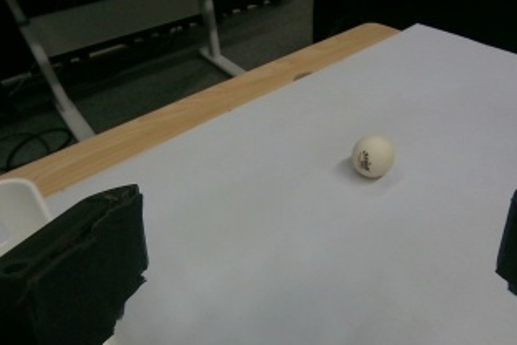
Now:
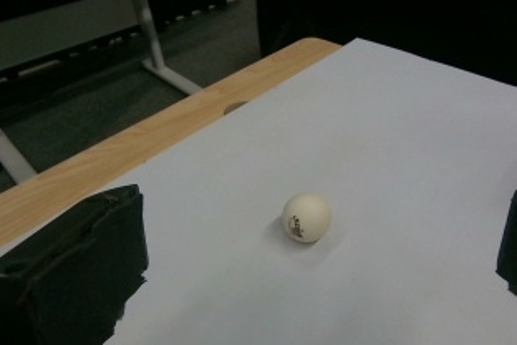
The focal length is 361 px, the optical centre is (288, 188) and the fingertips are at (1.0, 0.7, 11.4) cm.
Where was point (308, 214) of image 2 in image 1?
[376, 151]
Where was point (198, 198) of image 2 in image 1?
[275, 139]
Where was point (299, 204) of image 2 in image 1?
[368, 142]
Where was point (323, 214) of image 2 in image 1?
[389, 153]
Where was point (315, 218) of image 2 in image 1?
[382, 154]
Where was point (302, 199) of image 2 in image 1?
[371, 139]
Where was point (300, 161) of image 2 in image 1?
[365, 118]
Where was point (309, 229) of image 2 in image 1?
[376, 163]
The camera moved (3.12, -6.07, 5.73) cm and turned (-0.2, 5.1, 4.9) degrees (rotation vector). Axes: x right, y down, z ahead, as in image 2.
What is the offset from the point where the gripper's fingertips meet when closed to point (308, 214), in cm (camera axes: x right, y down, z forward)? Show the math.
In image 1: (376, 151)
Lens distortion: small
Corrected for the turn = (376, 151) rotated by (0.2, -5.1, -4.9) degrees = (339, 144)
Parallax in y = 144 - 214 = -70 px
Pixels from centre = 144 - 188 = -44 px
Depth = (focal length * move down - pixels from centre * move ahead) / parallax = (361 * (-6.07) - (-44) * 5.73) / (-70) = (-2191.27 - (-252.12)) / (-70) = -1939.15 / (-70) = 27.7 cm
Right of the camera = (x - centre x) * depth / focal length = (308 - 288) * 27.7 / 361 = 1.5 cm
Down from the camera = (y - centre y) * depth / focal length = (214 - 188) * 27.7 / 361 = 2.0 cm
From the fingertips = (right, down, depth) - fingertips = (1.5, 2.0, 27.7) - (1.0, 0.7, 11.4) = (0.5, 1.3, 16.3) cm
Would closing now pinch that exact spot? no
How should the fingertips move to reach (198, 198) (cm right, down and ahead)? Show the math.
In image 1: (275, 139)
Lens distortion: small
Corrected for the turn = (275, 139) rotated by (0.2, -5.1, -4.9) degrees = (238, 140)
Parallax in y = 140 - 198 = -58 px
Pixels from centre = 140 - 188 = -48 px
Depth = (focal length * move down - pixels from centre * move ahead) / parallax = (361 * (-6.07) - (-48) * 5.73) / (-58) = (-2191.27 - (-275.04)) / (-58) = -1916.23 / (-58) = 33.0 cm
Right of the camera = (x - centre x) * depth / focal length = (198 - 288) * 33.0 / 361 = -8.2 cm
Down from the camera = (y - centre y) * depth / focal length = (198 - 188) * 33.0 / 361 = 0.9 cm
From the fingertips = (right, down, depth) - fingertips = (-8.2, 0.9, 33.0) - (1.0, 0.7, 11.4) = (-9.2, 0.2, 21.6) cm
Would closing now pinch that exact spot? no
